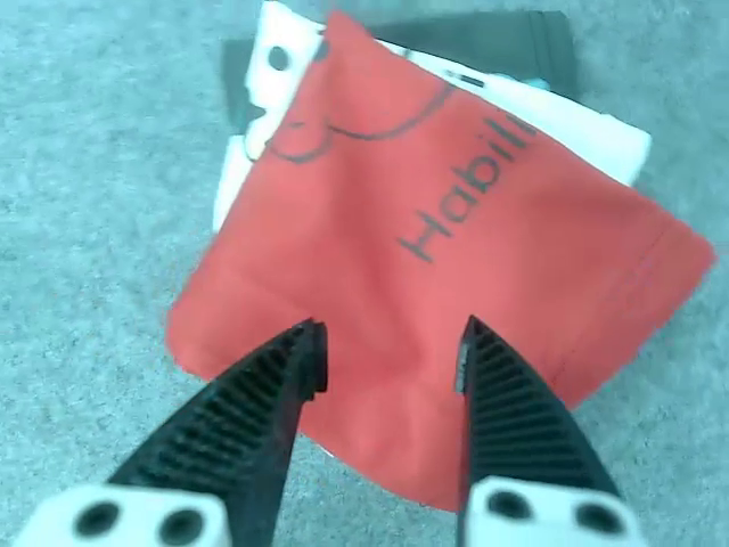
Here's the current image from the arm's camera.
- Find the distance between the dark shirt at column 457, row 45 and the camera.
- 24.6cm.
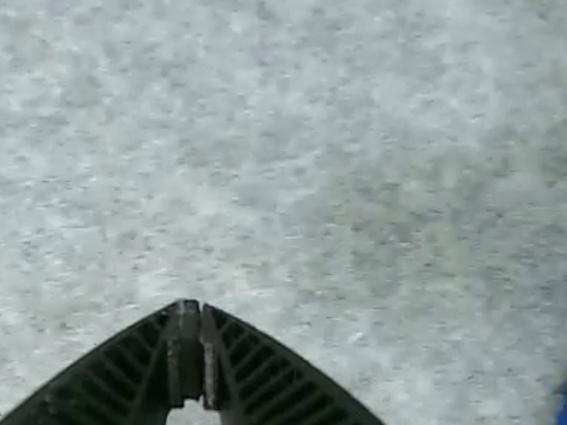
- Find the distance between the surface at column 397, row 176 and the camera.
- 17.9cm.
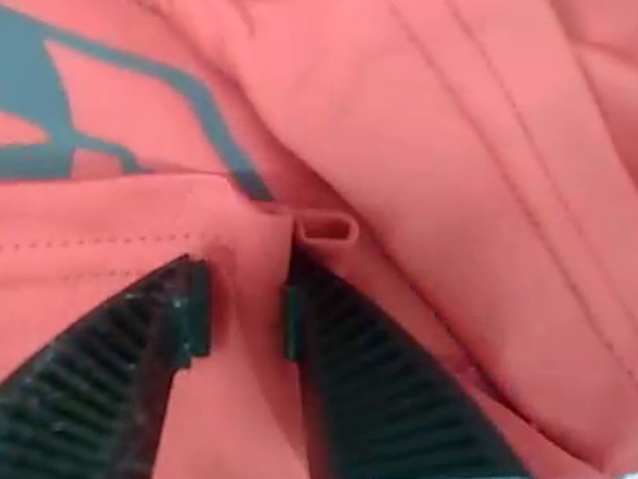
- Find the distance between the red shirt at column 463, row 131 and the camera.
- 11.3cm.
